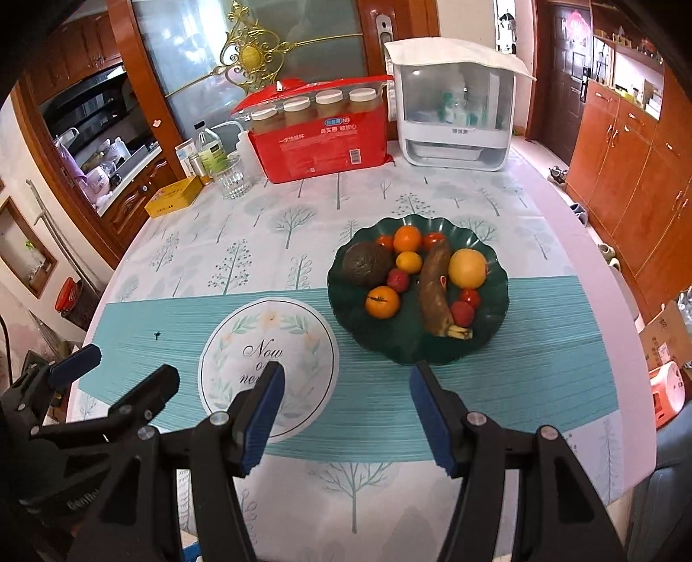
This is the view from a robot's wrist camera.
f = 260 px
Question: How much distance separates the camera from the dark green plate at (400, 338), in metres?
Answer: The dark green plate at (400, 338) sits about 0.302 metres away.

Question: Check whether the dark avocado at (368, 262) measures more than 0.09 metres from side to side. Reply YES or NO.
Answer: NO

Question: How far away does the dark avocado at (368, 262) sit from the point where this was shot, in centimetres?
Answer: Around 31.3 centimetres.

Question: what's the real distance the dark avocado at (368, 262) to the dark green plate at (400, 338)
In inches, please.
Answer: Approximately 3.8 inches.

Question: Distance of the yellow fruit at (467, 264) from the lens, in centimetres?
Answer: 30.3 centimetres from the camera.

